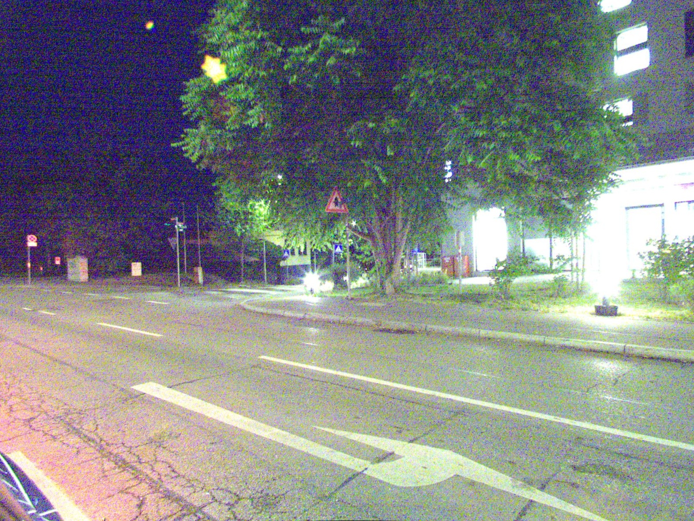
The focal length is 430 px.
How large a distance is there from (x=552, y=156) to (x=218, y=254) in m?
32.3

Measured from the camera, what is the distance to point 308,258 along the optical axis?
49.8 meters

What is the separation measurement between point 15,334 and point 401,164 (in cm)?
880

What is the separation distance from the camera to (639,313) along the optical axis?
841 cm

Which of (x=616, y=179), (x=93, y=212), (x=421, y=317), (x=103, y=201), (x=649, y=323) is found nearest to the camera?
(x=649, y=323)

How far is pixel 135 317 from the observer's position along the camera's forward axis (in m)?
11.3

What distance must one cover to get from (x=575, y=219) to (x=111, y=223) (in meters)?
28.2

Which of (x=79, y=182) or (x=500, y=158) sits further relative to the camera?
(x=79, y=182)

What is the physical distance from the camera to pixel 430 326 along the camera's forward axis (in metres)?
8.21

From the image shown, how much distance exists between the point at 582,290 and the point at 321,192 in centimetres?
852

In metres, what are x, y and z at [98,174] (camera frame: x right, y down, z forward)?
(-16.65, -5.60, 29.34)

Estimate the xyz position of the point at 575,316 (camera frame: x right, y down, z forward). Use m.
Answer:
(4.48, 1.06, 8.37)

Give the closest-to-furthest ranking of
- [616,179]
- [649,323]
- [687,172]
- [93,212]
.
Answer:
1. [649,323]
2. [616,179]
3. [687,172]
4. [93,212]

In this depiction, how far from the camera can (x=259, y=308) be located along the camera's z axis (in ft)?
39.2

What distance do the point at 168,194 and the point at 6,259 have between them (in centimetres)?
2477

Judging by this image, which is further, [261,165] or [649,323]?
[261,165]

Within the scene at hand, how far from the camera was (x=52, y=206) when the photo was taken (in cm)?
2747

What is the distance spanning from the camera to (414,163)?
35.0 ft

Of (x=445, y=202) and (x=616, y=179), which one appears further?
(x=616, y=179)

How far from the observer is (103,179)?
29621mm

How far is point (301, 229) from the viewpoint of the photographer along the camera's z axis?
51.0 ft

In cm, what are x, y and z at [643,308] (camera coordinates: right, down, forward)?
(634, 99, 912)

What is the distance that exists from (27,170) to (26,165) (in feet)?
1.56
